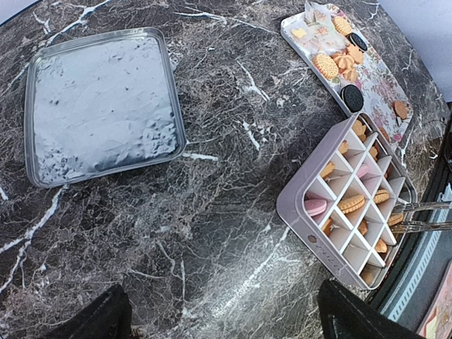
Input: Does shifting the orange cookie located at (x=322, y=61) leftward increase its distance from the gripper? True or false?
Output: False
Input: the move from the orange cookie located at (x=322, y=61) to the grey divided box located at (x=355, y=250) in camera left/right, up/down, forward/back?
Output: Right by 1.8 centimeters, then down by 28.0 centimeters, then back by 5.9 centimeters
